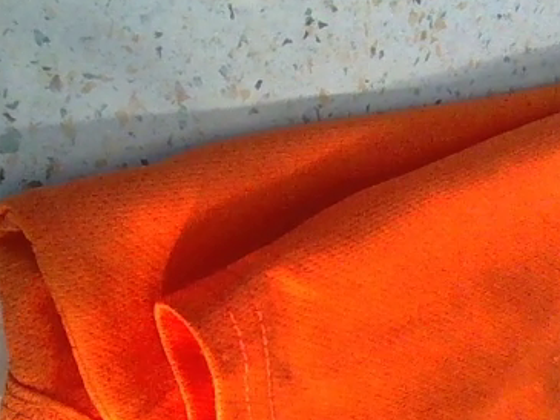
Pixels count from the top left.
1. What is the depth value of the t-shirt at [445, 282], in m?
Around 0.164 m.
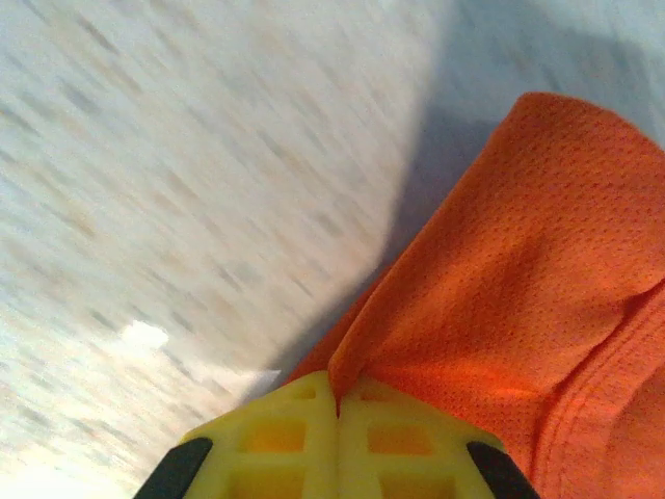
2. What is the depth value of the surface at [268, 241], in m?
Around 0.089 m.
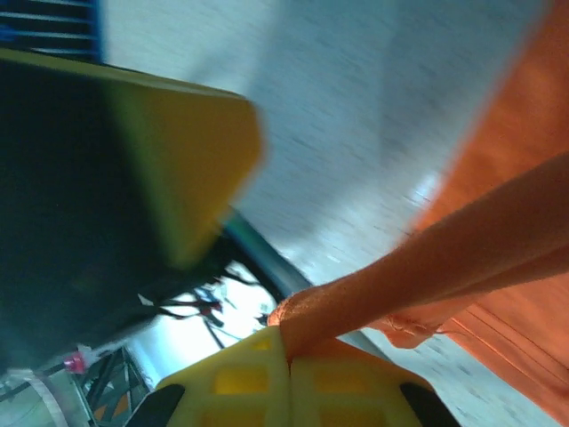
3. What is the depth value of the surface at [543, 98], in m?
Around 0.122 m.
